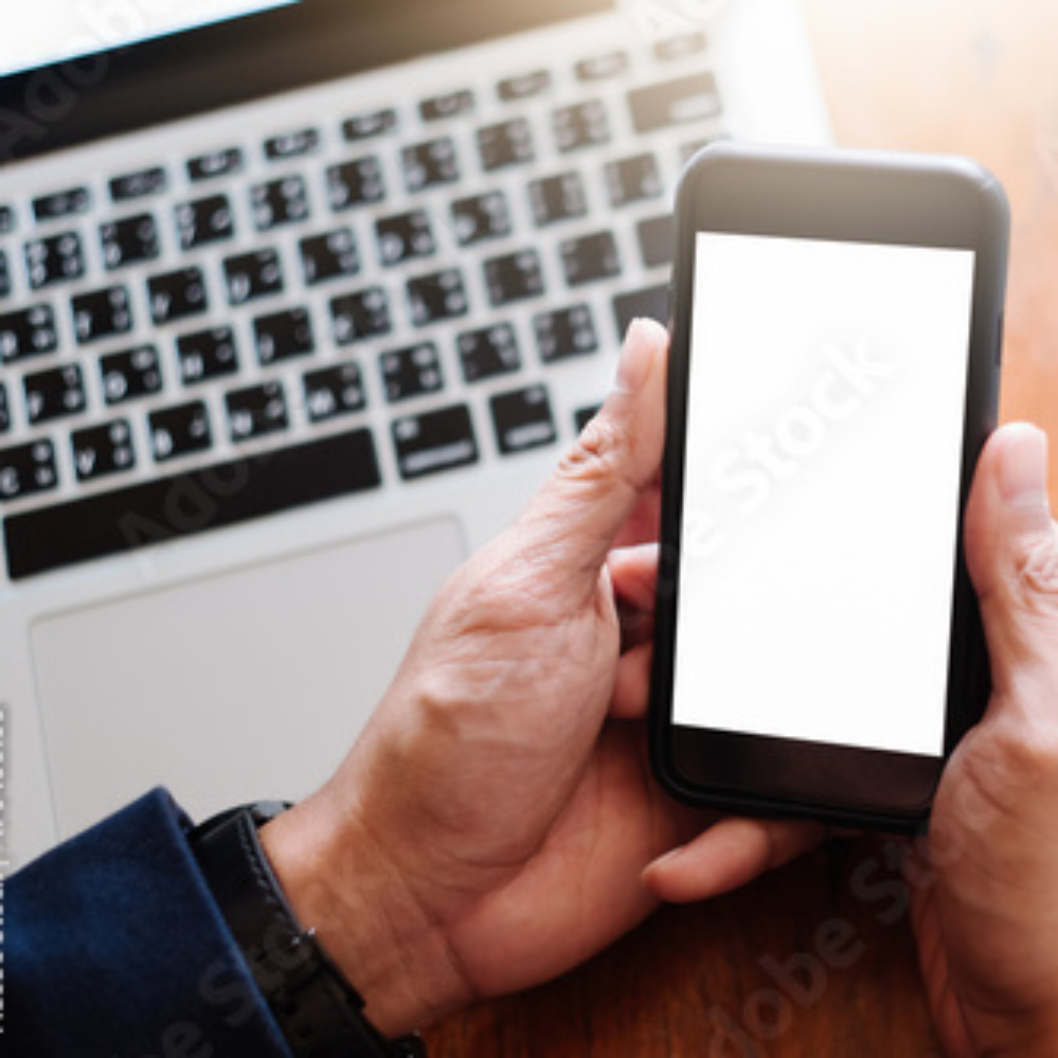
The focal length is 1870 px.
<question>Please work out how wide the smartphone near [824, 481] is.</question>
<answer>roughly 6.5 cm</answer>
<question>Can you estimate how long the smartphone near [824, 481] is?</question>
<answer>Estimated 14.4 cm.</answer>
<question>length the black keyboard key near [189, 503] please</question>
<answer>I'd say 8.6 cm.</answer>
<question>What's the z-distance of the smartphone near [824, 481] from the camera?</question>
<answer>Maybe 40.4 cm.</answer>
